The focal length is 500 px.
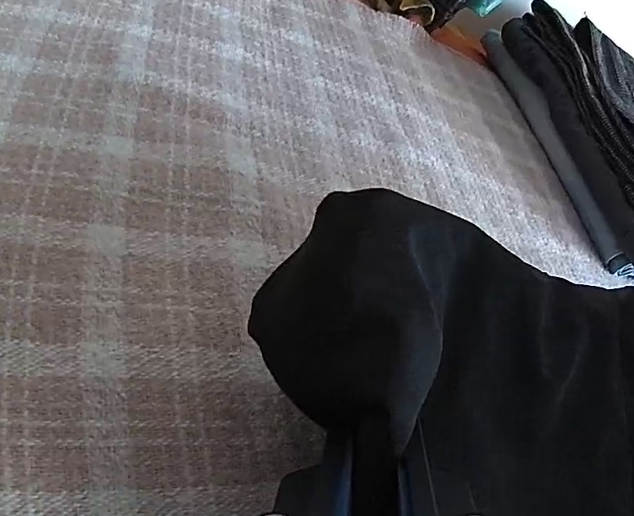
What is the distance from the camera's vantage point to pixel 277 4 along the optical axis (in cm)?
28.5

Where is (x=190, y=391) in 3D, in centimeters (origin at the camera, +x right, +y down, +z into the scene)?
(-3.6, 3.6, 13.2)

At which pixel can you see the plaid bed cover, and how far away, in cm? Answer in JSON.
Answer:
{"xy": [10, 178], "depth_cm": 13.6}

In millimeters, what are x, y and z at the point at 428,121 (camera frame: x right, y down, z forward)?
(67, -85, 292)

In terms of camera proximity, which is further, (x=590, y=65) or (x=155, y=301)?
(x=590, y=65)

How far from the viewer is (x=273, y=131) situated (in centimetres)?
21.1

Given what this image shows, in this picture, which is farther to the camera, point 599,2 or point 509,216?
point 599,2

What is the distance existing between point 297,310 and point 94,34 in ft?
0.534

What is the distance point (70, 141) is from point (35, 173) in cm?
1.9

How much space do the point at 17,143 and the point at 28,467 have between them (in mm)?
104

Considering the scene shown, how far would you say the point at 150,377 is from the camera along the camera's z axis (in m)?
0.128

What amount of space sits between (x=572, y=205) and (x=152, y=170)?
0.315m

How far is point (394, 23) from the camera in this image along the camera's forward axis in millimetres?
348

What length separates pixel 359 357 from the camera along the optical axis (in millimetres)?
115

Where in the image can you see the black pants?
(535, 371)

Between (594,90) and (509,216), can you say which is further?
(594,90)

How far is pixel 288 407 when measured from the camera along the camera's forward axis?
0.471 ft

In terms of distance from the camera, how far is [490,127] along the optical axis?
342 mm

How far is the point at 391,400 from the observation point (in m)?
0.110
